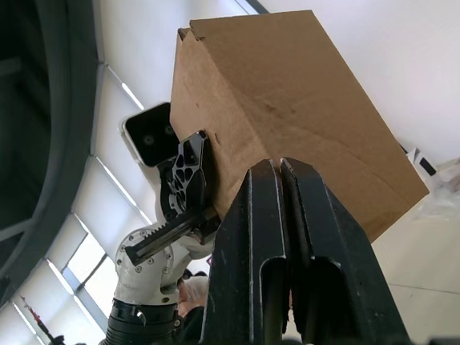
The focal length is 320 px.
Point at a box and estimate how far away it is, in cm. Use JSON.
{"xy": [273, 98], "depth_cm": 12.3}
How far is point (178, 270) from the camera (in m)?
0.278
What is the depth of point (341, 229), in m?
0.065
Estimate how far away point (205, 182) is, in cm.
16.0
